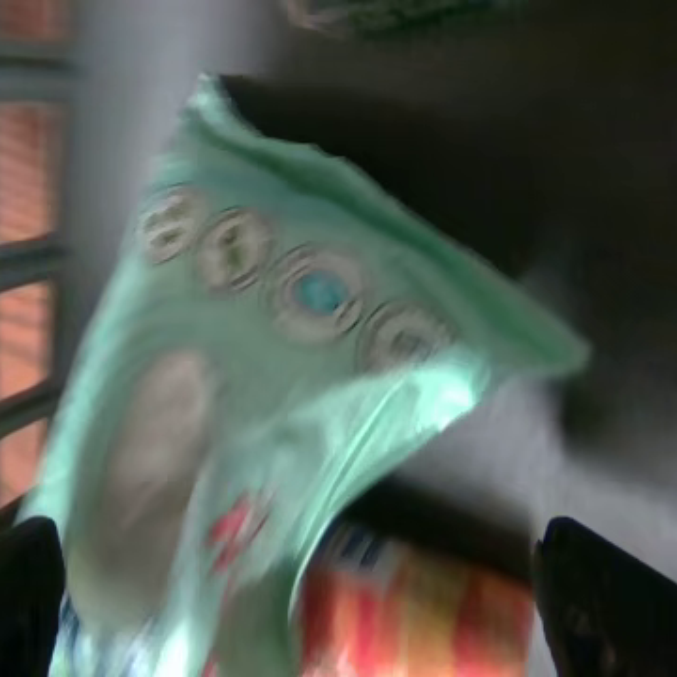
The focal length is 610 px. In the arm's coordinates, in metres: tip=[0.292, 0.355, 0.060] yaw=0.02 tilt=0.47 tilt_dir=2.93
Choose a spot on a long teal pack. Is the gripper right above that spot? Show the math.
Long teal pack: at (307, 330)
Spot straight below the gripper: (298, 539)
Error right in the picture ≈ 0.001 m
Error up in the picture ≈ 0.035 m
Picture right, in the arm's axes = (cos(yaw), sin(yaw)) = (cos(0.02), sin(0.02)) = (1.000, 0.020)
Picture up, in the arm's axes = (-sin(yaw), cos(yaw)) = (-0.020, 1.000)
Move = error right × picture right + error up × picture up = 0.001 × (1.000, 0.020) + 0.035 × (-0.020, 1.000) = (0.000, 0.035) m
Goal = tip + move = (0.292, 0.355) + (0.000, 0.035) = (0.292, 0.390) m
Length of the move = √(0.000² + 0.035²) = 0.035 m
Lined up (within 0.02 m)? 0.035 ≥ 0.02, so no
